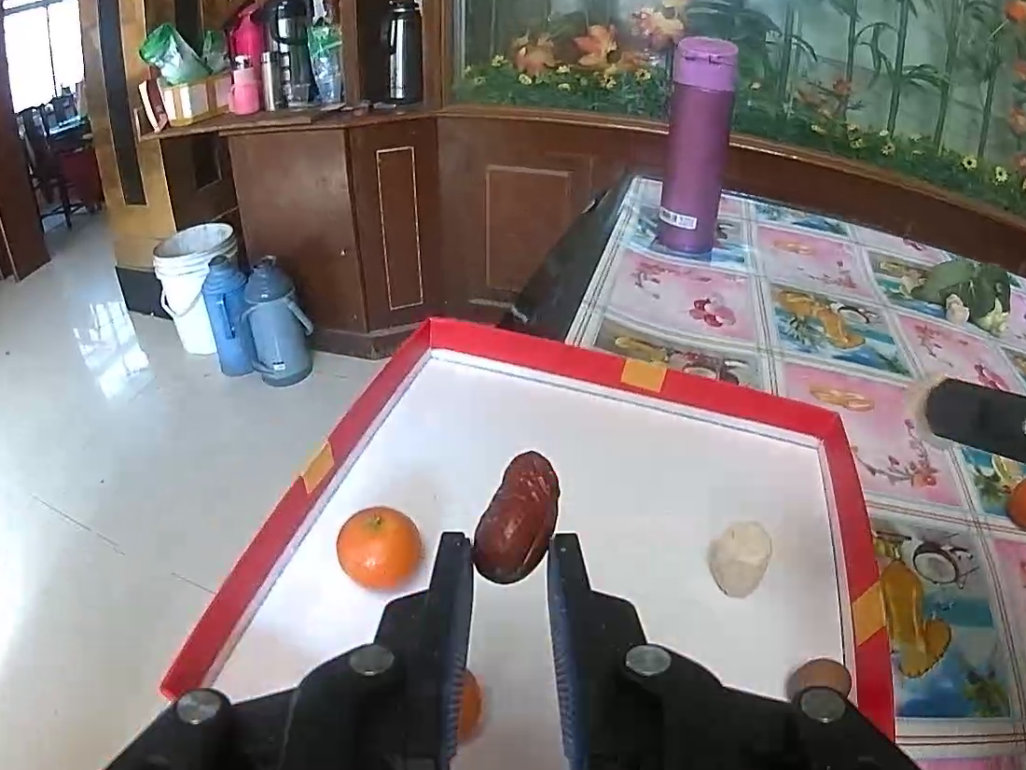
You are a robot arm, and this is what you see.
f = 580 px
Is the breadth of the small orange at (x=377, y=546) smaller than 7 centimeters? Answer yes or no.
yes
Which has more distance from the camera: the purple tumbler at (x=703, y=78) or the small orange at (x=377, y=546)? Answer in a sentence.
I'd go with the purple tumbler.
